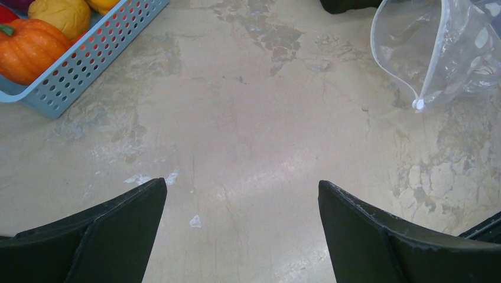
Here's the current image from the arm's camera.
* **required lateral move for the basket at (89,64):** left
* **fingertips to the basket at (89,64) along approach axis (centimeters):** 22.3
